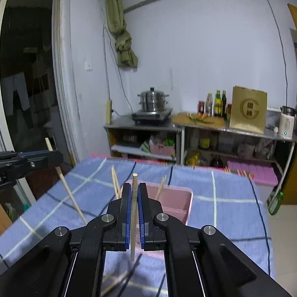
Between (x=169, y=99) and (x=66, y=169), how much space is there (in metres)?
1.63

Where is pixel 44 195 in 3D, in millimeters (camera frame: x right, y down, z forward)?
(-401, 187, 470)

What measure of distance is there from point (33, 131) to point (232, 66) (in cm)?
386.9

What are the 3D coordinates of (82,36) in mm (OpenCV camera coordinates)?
(-538, -988, 964)

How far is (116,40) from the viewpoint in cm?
134.4

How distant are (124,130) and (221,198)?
1265 millimetres

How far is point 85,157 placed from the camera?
1.32 metres

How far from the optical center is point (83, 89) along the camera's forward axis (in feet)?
3.71

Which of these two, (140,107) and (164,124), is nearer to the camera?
(164,124)

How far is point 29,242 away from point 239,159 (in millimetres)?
1663

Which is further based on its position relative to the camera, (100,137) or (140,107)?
(140,107)

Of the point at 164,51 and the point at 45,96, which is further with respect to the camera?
the point at 45,96

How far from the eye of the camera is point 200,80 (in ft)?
4.47

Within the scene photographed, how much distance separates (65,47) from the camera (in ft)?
2.93

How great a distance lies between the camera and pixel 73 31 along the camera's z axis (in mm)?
854

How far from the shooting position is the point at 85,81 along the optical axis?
1.13 meters

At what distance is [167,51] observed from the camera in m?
1.36
